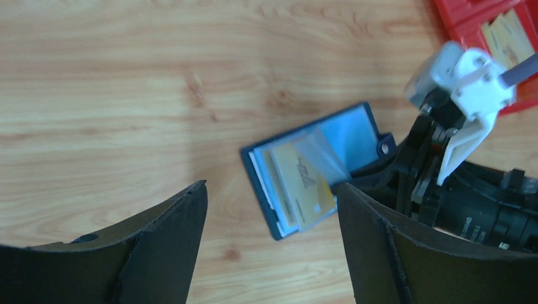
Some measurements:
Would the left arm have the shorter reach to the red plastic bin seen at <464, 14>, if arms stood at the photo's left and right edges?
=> No
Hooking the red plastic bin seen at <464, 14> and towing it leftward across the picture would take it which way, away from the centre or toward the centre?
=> Toward the centre
